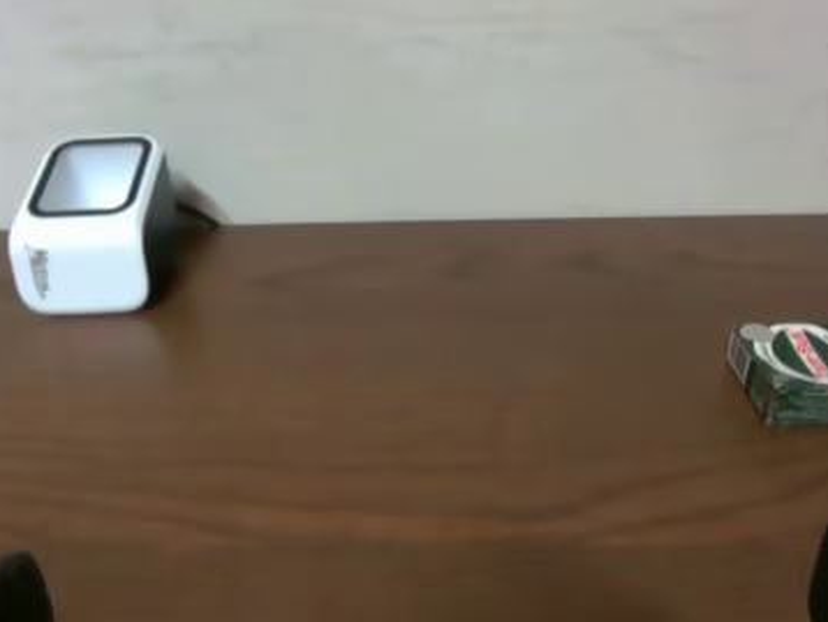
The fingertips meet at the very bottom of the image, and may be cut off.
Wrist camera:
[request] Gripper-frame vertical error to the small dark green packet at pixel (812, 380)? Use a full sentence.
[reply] The gripper's vertical error to the small dark green packet at pixel (812, 380), expressed in its own frame, is 4.0 inches down.
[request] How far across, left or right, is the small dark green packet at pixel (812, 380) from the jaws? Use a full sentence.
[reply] With respect to the gripper tips, the lateral displacement of the small dark green packet at pixel (812, 380) is 7.7 inches to the right.
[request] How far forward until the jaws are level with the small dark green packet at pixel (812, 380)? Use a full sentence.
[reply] Projected onto the approach axis, the distance from the fingertips to the small dark green packet at pixel (812, 380) comes to 10.0 inches.
